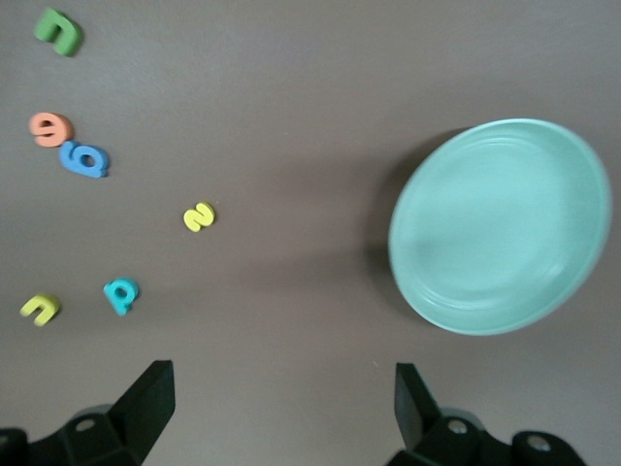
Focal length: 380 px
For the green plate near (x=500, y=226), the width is 20.0 cm.
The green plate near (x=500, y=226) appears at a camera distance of 34.7 cm.
